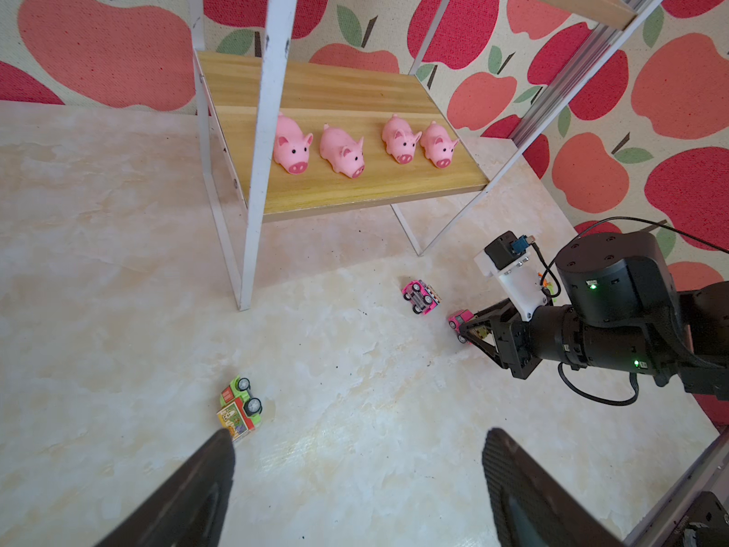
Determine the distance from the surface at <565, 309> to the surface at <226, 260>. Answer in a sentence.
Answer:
From the surface at <565, 309> to the surface at <226, 260> it is 38.1 cm.
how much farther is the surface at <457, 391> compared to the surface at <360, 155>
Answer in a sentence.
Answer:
The distance from the camera to the surface at <457, 391> exceeds that to the surface at <360, 155> by 13.0 cm.
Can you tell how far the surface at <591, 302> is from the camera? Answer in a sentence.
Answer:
Measured from the camera, the surface at <591, 302> is 23.9 cm away.
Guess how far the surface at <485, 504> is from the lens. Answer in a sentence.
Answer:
The surface at <485, 504> sits 35.5 cm from the camera.
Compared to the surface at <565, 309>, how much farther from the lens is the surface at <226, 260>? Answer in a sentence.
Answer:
Relative to the surface at <565, 309>, the surface at <226, 260> is further back by 8.3 cm.
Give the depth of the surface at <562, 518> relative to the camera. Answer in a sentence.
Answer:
The distance between the lens and the surface at <562, 518> is 6.3 cm.
